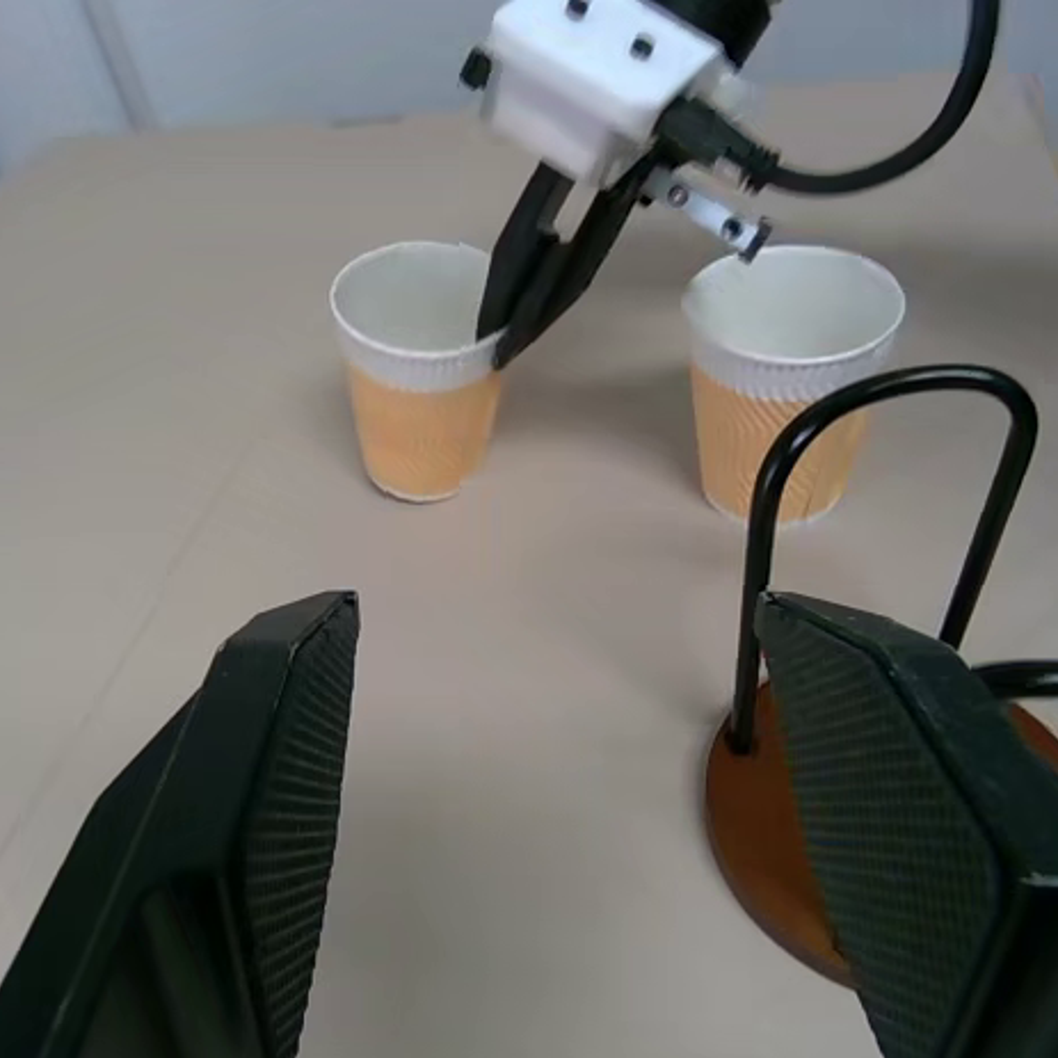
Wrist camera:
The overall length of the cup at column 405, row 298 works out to 10.7 cm.
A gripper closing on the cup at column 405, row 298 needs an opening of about 5.6 cm.
